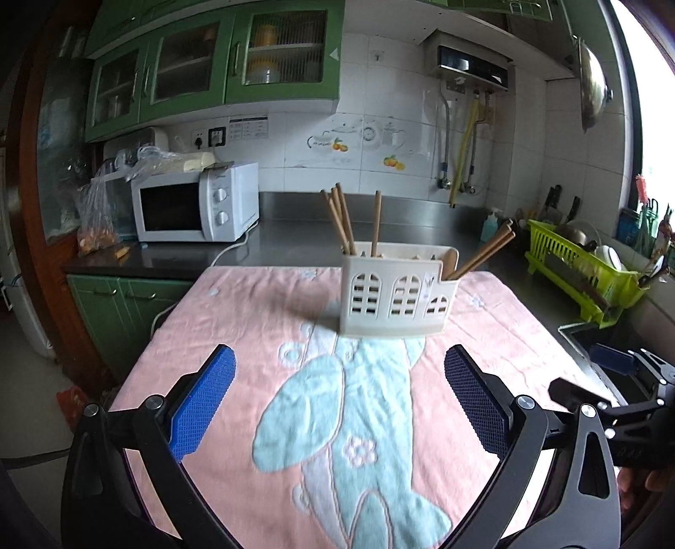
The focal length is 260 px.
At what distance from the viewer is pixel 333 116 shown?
3.150ft

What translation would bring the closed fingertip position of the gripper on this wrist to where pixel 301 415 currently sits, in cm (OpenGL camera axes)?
(-4.7, -13.8, -15.0)

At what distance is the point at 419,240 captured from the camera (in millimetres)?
957

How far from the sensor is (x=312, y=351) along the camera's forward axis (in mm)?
387

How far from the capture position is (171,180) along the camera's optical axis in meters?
0.694

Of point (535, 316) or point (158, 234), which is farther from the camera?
point (158, 234)

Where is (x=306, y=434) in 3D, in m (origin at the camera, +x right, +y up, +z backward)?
(-0.039, -0.186, -0.257)

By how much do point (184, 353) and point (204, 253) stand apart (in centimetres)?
47.0

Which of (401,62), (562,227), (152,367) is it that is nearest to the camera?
(152,367)

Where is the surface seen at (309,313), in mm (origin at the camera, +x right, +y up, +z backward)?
(-56, -76, -476)

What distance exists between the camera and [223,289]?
0.526m

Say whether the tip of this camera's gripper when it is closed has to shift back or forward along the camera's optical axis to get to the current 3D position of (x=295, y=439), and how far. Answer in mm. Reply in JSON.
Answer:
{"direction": "forward", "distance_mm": 118}

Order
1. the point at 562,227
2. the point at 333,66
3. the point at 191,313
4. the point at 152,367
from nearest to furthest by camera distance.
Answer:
1. the point at 152,367
2. the point at 191,313
3. the point at 333,66
4. the point at 562,227

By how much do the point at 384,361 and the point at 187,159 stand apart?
88.8 cm

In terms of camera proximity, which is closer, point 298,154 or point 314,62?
point 314,62

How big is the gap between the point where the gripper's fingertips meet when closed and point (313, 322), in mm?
330

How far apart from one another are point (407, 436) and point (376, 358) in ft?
0.453

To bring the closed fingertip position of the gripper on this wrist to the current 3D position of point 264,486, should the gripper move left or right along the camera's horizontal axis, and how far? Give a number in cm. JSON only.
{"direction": "left", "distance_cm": 7.7}

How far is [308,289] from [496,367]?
15.87 inches

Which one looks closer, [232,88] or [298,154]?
[232,88]

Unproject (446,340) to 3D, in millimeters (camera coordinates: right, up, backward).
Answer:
(188, -118, -422)

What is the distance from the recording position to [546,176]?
898mm

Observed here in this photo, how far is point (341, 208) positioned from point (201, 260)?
1.815 ft

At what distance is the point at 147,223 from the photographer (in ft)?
2.474

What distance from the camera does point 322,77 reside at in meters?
0.629

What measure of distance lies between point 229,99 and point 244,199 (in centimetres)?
35.5

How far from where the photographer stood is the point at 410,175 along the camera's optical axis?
43.00 inches
